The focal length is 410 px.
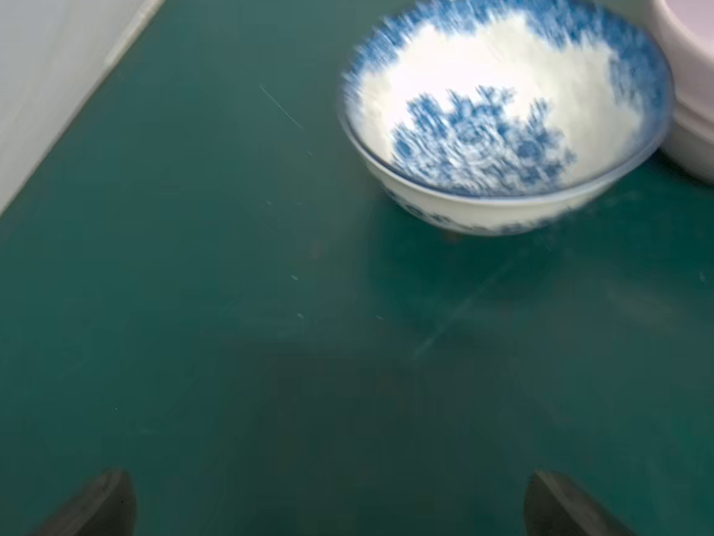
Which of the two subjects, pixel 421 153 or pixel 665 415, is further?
pixel 421 153

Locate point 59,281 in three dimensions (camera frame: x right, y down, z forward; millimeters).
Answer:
(-157, 7, 208)

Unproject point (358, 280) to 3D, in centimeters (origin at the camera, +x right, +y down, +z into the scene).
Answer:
(0.0, 0.5, 18.5)

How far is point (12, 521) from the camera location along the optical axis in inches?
5.80

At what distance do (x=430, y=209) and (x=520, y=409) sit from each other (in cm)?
7.4

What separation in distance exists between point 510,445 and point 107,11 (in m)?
0.433

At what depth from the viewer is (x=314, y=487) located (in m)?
0.144

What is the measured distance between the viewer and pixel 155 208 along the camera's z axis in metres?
0.225

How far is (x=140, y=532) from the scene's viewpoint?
14.1 centimetres

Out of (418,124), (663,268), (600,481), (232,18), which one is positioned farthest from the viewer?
(232,18)

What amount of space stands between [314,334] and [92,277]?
0.126 meters

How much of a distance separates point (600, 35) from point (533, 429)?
155 millimetres

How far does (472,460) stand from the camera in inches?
5.64

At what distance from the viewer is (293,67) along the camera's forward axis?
27.6 cm

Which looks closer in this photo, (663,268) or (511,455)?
(511,455)

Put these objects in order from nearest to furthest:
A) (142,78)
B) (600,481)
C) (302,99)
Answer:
(600,481)
(302,99)
(142,78)

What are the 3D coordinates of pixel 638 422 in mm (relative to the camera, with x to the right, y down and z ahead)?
(95, 49, 145)

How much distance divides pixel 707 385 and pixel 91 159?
32.8cm

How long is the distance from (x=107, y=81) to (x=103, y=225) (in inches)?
5.56

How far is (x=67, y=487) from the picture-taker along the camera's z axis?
151 mm

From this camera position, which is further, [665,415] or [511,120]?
[511,120]

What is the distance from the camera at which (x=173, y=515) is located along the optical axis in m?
0.143

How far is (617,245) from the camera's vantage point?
0.597 feet
